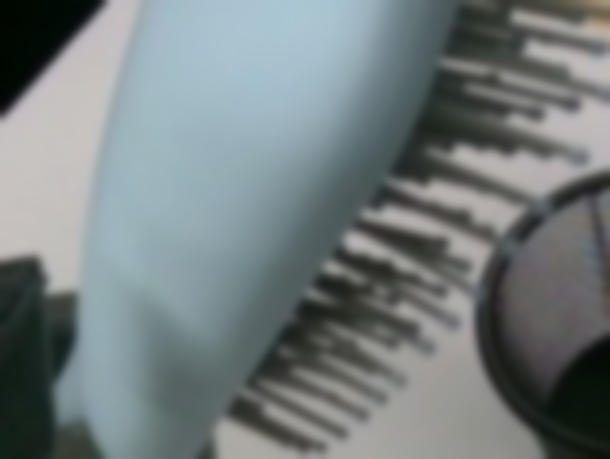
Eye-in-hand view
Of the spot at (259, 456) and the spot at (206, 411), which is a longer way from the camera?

Farther: the spot at (259, 456)

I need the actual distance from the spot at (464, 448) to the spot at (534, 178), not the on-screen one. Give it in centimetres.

12.5 centimetres

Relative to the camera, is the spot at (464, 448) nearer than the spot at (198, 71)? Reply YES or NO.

NO

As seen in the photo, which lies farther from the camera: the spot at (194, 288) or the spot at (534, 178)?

The spot at (534, 178), I'd say.

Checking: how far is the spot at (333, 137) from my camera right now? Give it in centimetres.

About 9.4 centimetres from the camera.

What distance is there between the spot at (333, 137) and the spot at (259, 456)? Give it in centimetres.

Straight line: 28.7 centimetres.

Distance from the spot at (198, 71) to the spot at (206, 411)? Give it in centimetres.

4.5 centimetres or so.

